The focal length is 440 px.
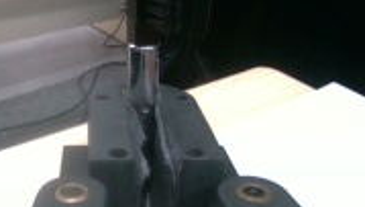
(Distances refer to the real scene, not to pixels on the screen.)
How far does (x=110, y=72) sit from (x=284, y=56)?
2.718 feet

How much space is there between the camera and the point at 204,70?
164.6 cm

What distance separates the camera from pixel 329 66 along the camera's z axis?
138.3 centimetres

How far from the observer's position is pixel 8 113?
5.155 ft

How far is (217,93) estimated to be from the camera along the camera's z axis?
23.13 inches

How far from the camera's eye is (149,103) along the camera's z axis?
100mm

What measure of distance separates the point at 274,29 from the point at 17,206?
50.11 inches

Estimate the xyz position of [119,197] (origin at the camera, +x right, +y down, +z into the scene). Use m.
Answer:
(-0.011, 0.017, 0.079)

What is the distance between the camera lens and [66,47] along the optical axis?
6.670ft

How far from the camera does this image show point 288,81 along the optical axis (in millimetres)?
653

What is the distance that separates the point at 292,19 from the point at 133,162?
56.30 inches

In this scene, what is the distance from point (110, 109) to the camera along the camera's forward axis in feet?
0.313

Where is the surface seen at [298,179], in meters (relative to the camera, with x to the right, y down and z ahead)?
(0.103, 0.069, 0.434)

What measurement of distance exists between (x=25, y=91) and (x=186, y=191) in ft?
5.765

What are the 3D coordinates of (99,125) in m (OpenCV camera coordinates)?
(-0.017, 0.005, 0.088)

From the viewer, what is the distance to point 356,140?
0.513 metres
